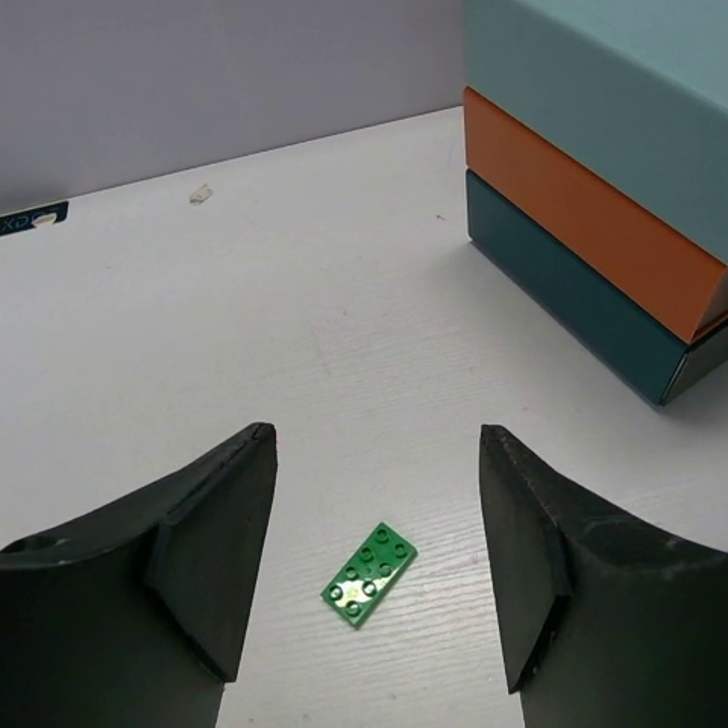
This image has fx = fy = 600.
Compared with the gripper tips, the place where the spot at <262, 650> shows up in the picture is lower.
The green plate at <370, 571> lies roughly 27.6 cm from the fingertips.
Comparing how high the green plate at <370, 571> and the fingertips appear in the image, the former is lower.
